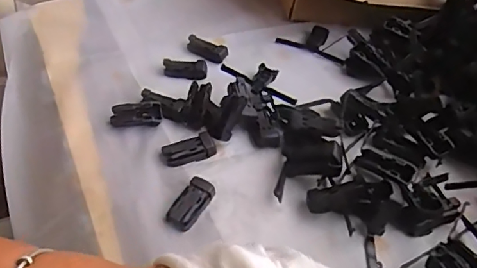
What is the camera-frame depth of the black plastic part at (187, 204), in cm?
37.9
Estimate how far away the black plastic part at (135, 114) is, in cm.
45.8
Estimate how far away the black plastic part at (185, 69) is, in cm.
52.0
